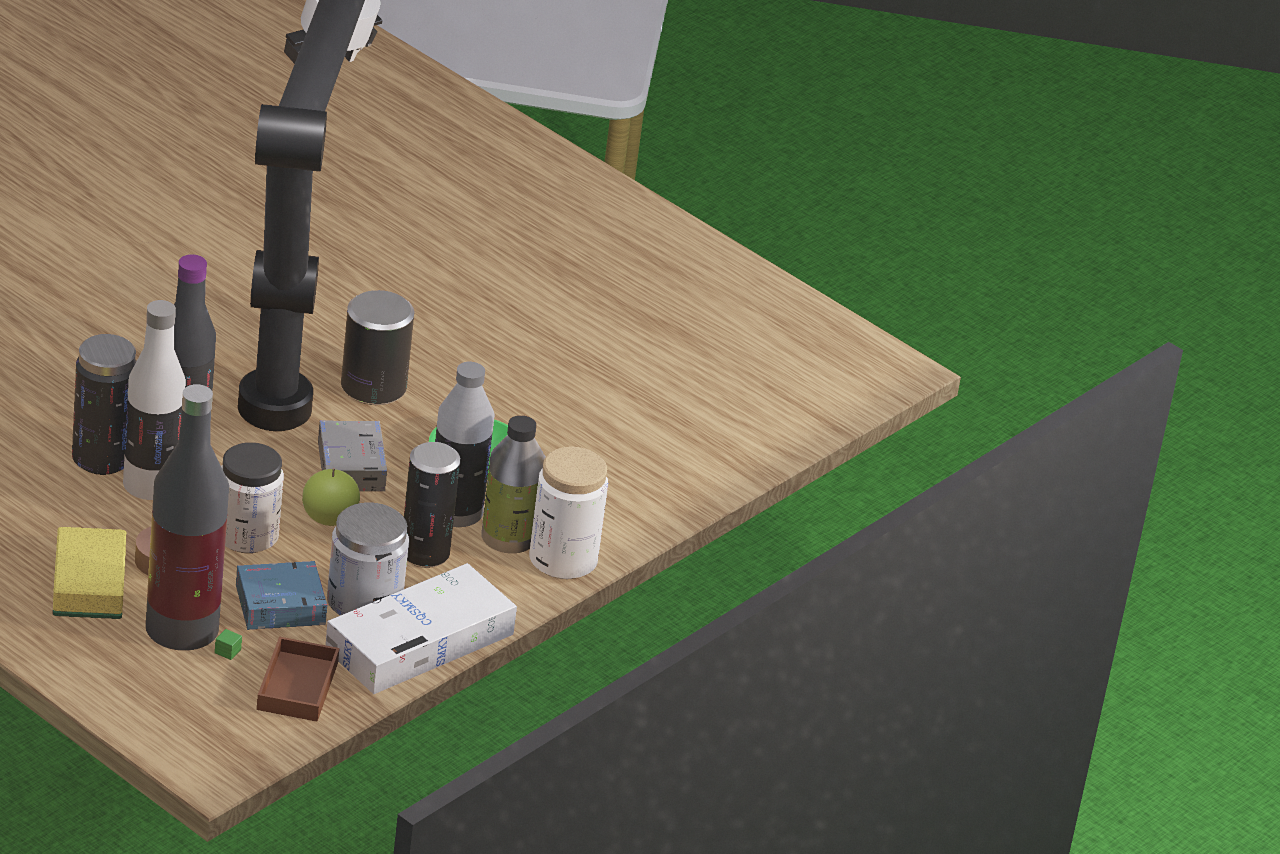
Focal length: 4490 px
the can seen at (x=377, y=347) range from camera: 4.94m
depth at the jar seen at (x=569, y=513): 4.72m
the surface at (x=357, y=556) z-depth: 4.63m
range to the surface at (x=217, y=658): 4.61m
